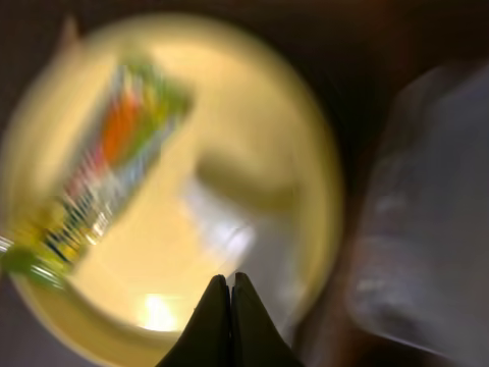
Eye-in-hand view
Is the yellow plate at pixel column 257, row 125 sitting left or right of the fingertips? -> right
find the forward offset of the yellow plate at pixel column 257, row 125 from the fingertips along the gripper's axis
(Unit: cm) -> 10.5
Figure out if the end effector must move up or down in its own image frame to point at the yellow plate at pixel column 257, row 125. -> up
